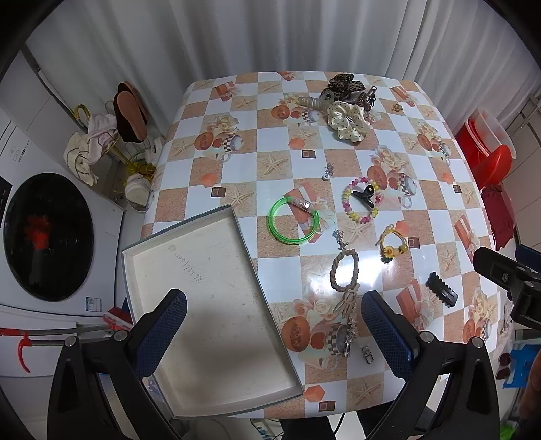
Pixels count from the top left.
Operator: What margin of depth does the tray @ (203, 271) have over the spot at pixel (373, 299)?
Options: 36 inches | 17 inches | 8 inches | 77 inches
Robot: 8 inches
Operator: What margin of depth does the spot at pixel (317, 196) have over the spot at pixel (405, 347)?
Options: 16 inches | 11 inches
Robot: 11 inches
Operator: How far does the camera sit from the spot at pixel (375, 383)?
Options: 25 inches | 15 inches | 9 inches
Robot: 9 inches
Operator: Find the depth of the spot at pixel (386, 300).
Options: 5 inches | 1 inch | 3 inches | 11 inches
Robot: 11 inches
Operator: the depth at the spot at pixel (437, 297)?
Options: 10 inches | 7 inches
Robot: 10 inches
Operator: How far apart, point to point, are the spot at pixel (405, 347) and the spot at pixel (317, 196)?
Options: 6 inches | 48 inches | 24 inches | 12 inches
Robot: 12 inches
